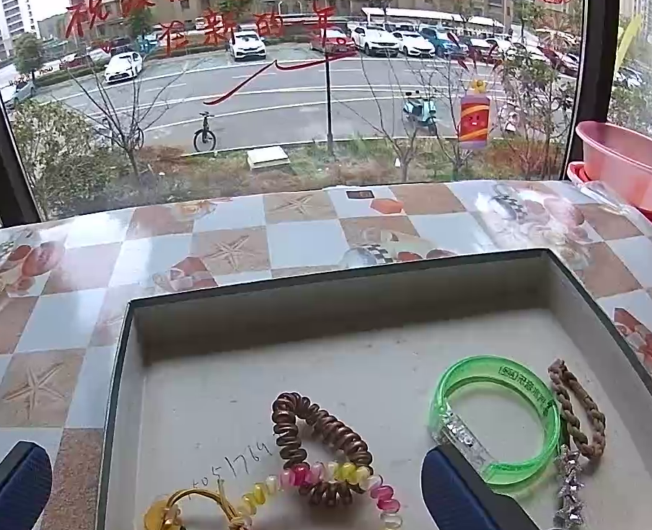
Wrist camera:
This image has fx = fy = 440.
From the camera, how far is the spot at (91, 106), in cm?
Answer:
I'd say 96.2 cm.
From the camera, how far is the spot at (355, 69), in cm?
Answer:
I'd say 106.7 cm.
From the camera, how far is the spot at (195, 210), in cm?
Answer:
I'd say 40.6 cm.
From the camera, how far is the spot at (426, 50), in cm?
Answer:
I'd say 106.8 cm.
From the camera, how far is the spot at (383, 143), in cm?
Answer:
I'd say 120.6 cm.
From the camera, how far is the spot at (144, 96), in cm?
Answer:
I'd say 98.5 cm.
